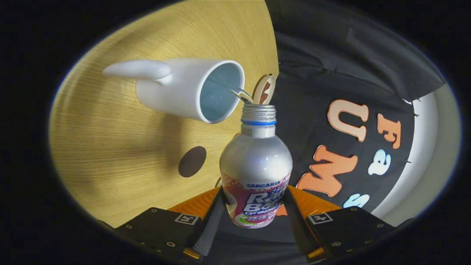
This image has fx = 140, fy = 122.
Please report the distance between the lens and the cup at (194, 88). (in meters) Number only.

0.094

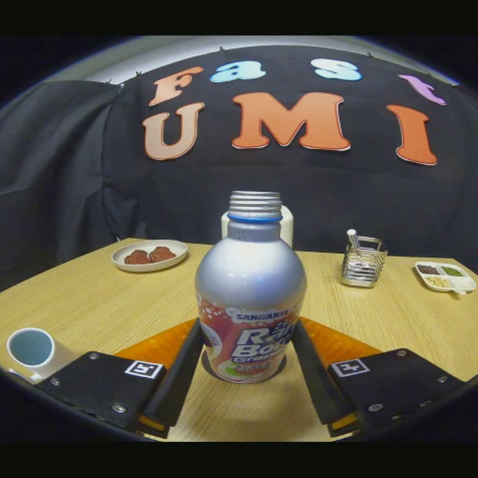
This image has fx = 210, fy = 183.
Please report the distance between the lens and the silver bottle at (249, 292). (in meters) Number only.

0.099

